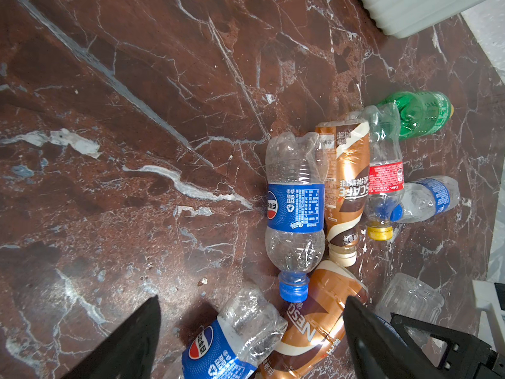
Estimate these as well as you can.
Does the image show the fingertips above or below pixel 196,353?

Above

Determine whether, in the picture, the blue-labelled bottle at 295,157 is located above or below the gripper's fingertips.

Above

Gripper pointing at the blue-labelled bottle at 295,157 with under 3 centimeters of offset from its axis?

No

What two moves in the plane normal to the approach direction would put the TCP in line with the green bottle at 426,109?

23.4 centimeters to the right, 4.9 centimeters up

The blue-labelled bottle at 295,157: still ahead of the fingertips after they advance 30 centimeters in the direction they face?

No

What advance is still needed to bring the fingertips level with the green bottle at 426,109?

About 23.0 centimeters

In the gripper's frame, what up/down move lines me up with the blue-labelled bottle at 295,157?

2.6 centimeters up

